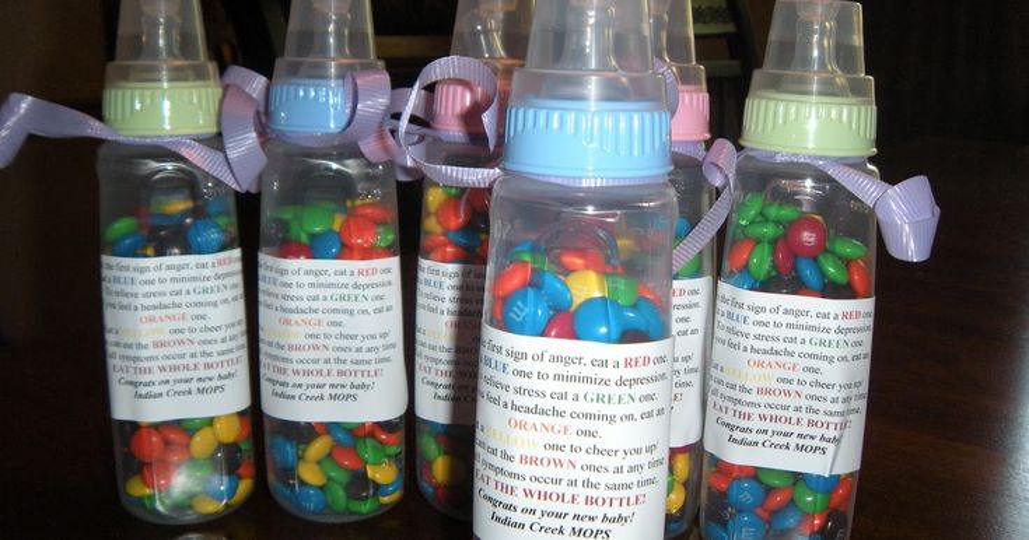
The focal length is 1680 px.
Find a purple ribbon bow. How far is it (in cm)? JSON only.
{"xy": [256, 129], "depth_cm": 67.3}
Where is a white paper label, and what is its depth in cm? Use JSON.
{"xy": [788, 381], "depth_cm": 62.5}
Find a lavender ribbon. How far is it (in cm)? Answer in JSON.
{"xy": [888, 204], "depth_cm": 61.8}
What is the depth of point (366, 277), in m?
0.656
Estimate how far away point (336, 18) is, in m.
0.667
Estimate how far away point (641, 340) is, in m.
0.545
